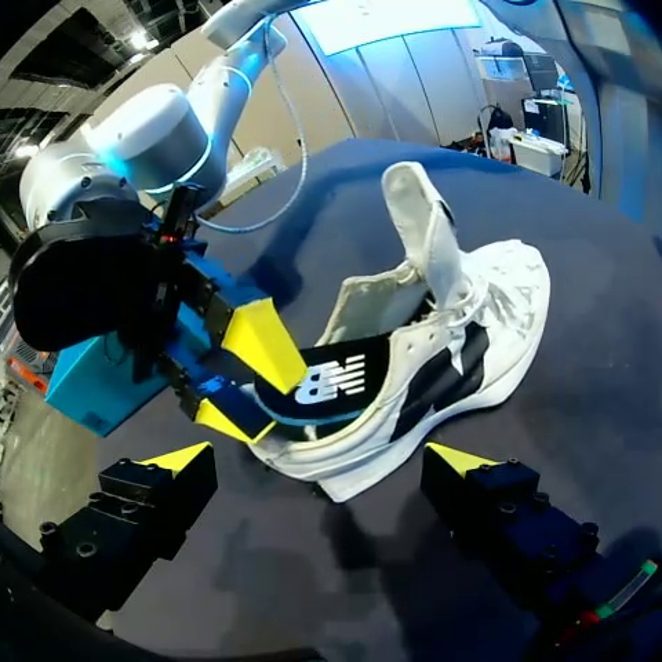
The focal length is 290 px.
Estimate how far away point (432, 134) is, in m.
1.999
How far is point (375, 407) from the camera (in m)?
0.163
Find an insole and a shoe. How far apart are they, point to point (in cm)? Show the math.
Insole: at (342, 382), depth ≈ 17.1 cm
Shoe: at (430, 338), depth ≈ 17.1 cm
Gap in the image plane ≈ 6.1 cm
Depth gap = 17.1 - 17.1 = 0.0 cm
Total distance = √(gap in the image plane² + depth gap²) = √(6.1² + 0.0²) = 6.1 cm
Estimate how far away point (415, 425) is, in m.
0.192
